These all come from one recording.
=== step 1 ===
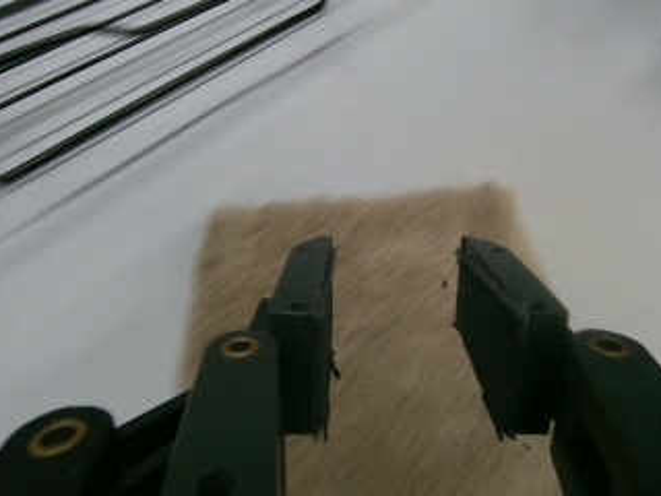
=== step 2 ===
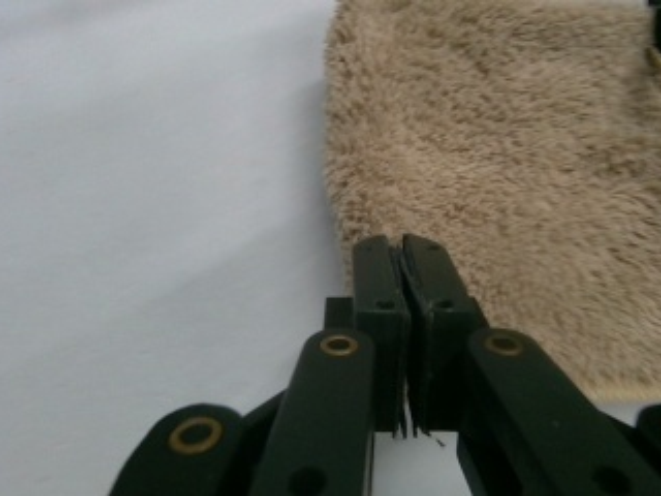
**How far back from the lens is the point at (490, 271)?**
11.4 centimeters

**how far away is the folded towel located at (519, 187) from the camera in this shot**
12.7 centimeters

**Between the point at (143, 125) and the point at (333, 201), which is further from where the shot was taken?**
the point at (143, 125)

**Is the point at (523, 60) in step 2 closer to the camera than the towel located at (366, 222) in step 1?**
yep

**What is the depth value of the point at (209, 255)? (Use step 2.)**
12.4 centimeters

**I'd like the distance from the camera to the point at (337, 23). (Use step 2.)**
12.4 centimeters

